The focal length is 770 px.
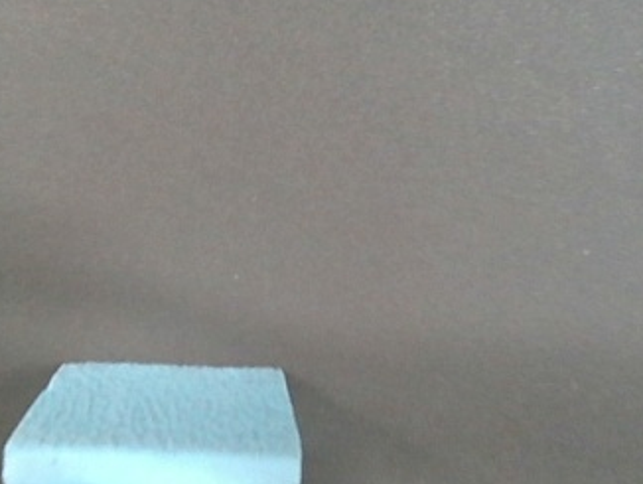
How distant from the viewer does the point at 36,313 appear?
0.19 meters

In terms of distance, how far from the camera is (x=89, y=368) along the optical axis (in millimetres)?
192

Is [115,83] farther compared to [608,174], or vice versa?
[608,174]

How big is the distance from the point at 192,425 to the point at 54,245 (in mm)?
66

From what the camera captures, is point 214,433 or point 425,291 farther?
point 425,291

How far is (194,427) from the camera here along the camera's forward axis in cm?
15.3

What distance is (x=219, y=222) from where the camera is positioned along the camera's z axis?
7.66 inches

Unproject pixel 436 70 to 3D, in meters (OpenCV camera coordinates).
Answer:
(0.028, -0.043, 0.197)

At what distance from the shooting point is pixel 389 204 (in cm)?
20.0

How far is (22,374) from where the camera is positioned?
0.632 ft

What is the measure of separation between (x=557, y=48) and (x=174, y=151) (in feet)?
0.33

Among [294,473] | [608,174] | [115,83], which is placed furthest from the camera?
[608,174]

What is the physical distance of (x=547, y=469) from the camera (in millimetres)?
217

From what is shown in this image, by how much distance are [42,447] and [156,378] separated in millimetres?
53

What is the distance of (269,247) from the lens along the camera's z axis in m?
0.20

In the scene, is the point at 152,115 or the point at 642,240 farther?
the point at 642,240

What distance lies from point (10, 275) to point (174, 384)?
0.170 feet

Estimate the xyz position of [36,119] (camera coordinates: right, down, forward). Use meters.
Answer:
(-0.072, -0.031, 0.185)

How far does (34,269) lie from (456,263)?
110 millimetres

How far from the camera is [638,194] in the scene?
20.9cm

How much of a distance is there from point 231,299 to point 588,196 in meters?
0.10

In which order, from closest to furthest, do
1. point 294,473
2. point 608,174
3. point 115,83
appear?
1. point 294,473
2. point 115,83
3. point 608,174

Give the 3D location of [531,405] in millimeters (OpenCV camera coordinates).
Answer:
(55, 44, 213)
